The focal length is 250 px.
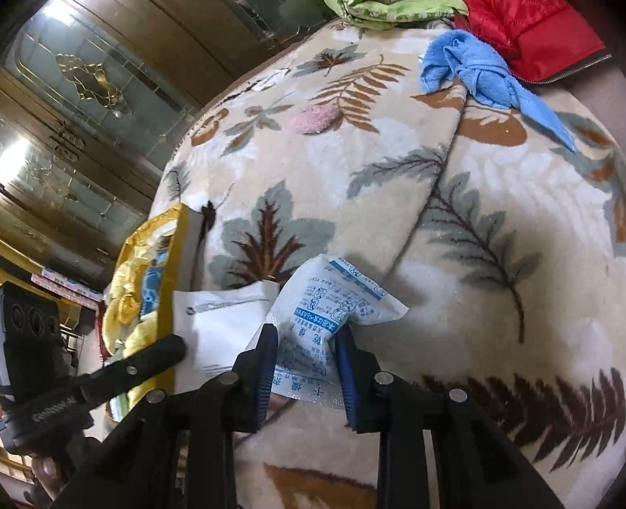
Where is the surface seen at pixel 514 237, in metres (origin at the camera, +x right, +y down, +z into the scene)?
(0.134, -0.013, 0.125)

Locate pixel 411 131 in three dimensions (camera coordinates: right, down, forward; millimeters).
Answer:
(94, -117, 203)

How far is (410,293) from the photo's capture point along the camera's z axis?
0.150m

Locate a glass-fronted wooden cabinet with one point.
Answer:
(67, 94)

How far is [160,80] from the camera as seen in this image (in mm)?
742

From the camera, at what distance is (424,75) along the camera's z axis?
20.4 centimetres

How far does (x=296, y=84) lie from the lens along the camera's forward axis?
0.366 m

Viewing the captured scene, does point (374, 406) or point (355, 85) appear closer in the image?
point (374, 406)

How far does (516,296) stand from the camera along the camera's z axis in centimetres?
11.2

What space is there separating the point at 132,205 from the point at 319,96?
1504 millimetres

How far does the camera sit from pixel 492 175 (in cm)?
14.9

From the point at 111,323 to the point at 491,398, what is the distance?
0.371 m

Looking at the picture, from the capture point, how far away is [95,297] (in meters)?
1.793

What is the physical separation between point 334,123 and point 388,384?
273 mm

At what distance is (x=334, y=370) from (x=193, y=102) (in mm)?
1224

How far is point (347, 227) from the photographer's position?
7.64 inches

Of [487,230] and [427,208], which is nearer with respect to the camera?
[487,230]

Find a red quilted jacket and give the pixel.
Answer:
(527, 29)

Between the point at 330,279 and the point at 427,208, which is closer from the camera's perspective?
the point at 330,279
